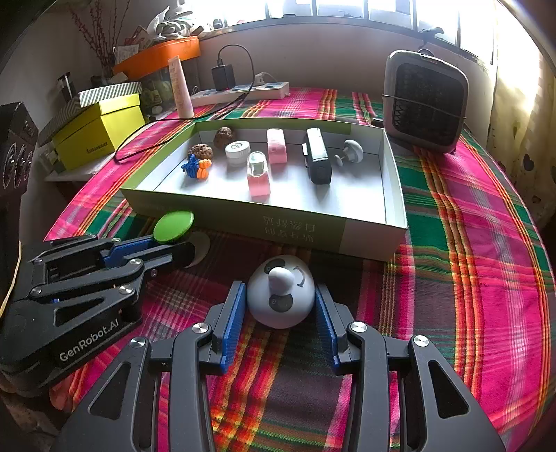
* **the white round toy breadth:** 0.037 m
* **front-most of the yellow box, the white round toy:** the white round toy
* **depth to the plaid cloth:** 0.110 m
